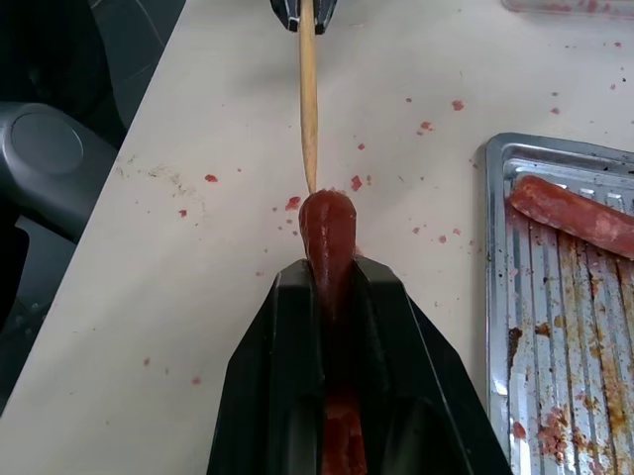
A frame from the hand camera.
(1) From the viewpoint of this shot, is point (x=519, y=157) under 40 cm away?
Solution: Yep
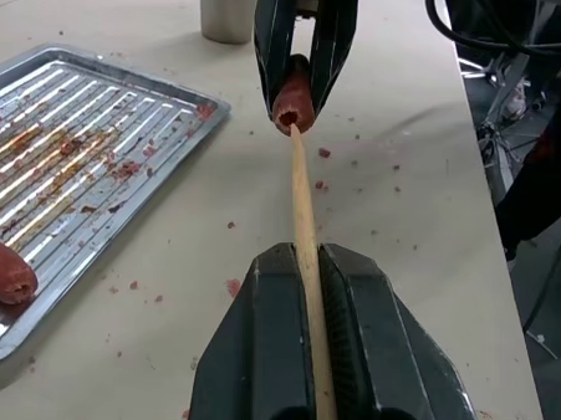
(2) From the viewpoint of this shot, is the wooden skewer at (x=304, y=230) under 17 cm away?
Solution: Yep
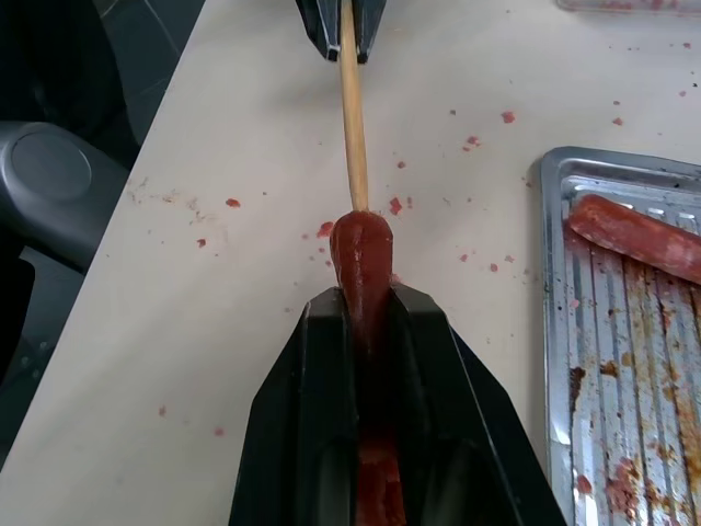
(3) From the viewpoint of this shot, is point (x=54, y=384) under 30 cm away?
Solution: Yep
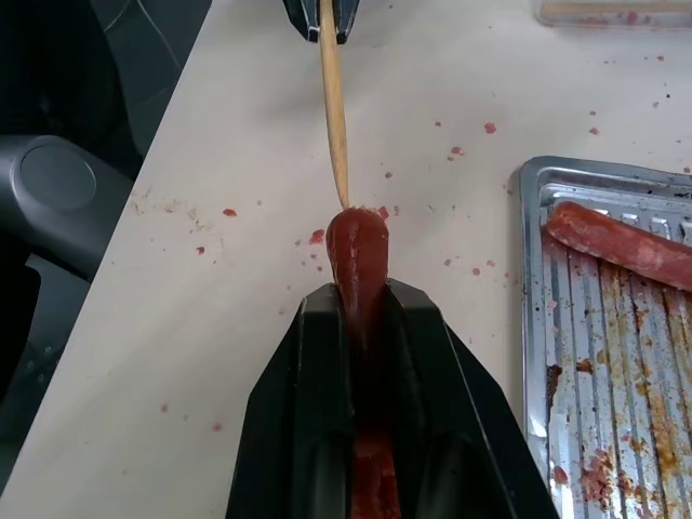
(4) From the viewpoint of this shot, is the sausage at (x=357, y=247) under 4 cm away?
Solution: Nope
